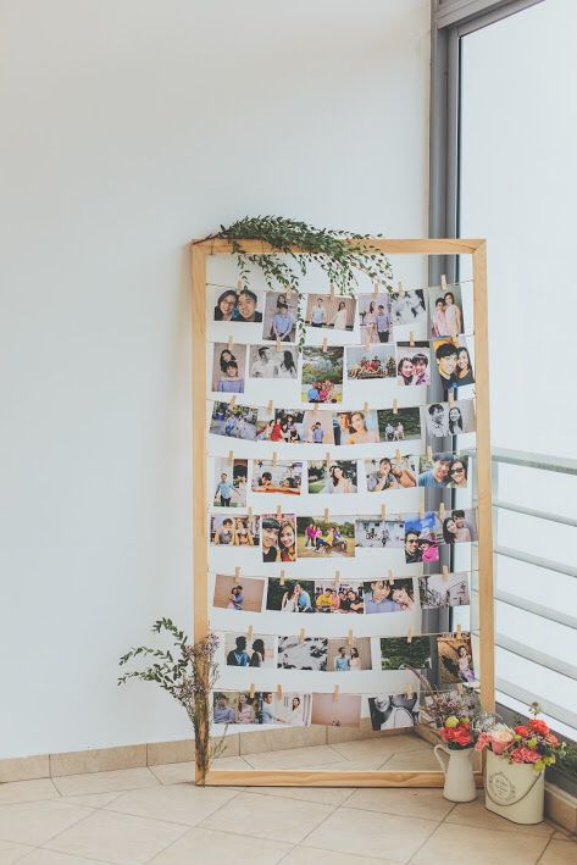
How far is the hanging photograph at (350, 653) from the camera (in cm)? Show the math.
Endpoints: (327, 654), (371, 654)
True size ≈ 13.7 cm
Size in the image = 371 - 327 = 44 px
Focal length ≈ 1020 px
Depth = focal length × true size / size in the image = 1020 × 13.7 / 44 = 317.6 cm
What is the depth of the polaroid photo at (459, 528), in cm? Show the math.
Endpoints: (442, 527), (476, 527)
True size ≈ 10.6 cm
Size in the image = 476 - 442 = 34 px
Depth = focal length × true size / size in the image = 1020 × 10.6 / 34 = 318.0 cm
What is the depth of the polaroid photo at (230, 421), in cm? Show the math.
Endpoints: (211, 417), (257, 425)
True size ≈ 14.7 cm
Size in the image = √((257 - 211)² + (425 - 417)²) = 47 px
Depth = focal length × true size / size in the image = 1020 × 14.7 / 47 = 319.0 cm
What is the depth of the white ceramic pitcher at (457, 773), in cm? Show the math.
Endpoints: (453, 749), (457, 803)
True size ≈ 16.1 cm
Size in the image = √((457 - 453)² + (803 - 749)²) = 54 px
Depth = focal length × true size / size in the image = 1020 × 16.1 / 54 = 304.1 cm
